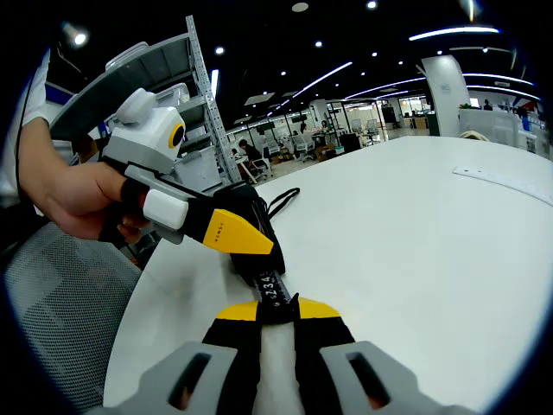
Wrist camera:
### what is distance between the spot at (x=260, y=282) and the spot at (x=391, y=291)
In inches, please.
About 4.0 inches

### Compute the norm of the vector from the spot at (x=250, y=123) to the spot at (x=274, y=328). In inches, please.
About 235.7 inches

### How far into the scene is the spot at (x=274, y=328), counting from the camera? In inches, please.
About 4.3 inches

### Depth reading at the spot at (x=260, y=282)? In inches, please.
About 5.4 inches

### For this photo, is the spot at (x=391, y=291) or the spot at (x=250, y=123) closer to the camera?
The spot at (x=391, y=291)

### Between the spot at (x=322, y=189) and the spot at (x=186, y=211), which is further from where the shot was taken?
The spot at (x=322, y=189)

### Estimate the camera's range to the spot at (x=301, y=114). In inches, please.
About 203.1 inches

### Please compute the straight-line distance between the spot at (x=301, y=114) and the spot at (x=186, y=211). In inches, please.
About 235.9 inches

